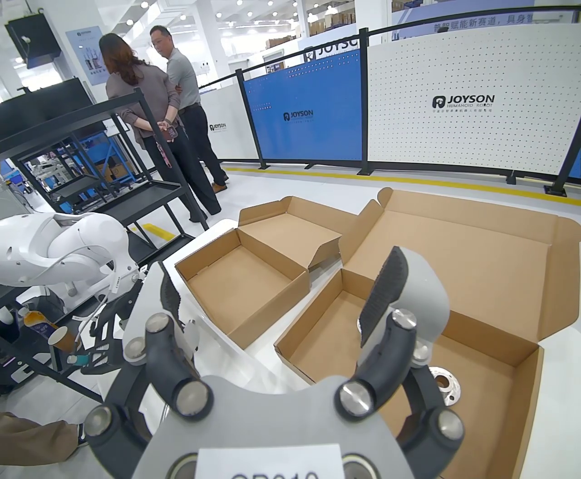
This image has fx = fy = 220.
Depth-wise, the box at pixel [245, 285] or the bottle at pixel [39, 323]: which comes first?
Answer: the box
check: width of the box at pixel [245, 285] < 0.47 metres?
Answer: yes
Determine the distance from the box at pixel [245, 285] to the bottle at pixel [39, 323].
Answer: 0.708 metres
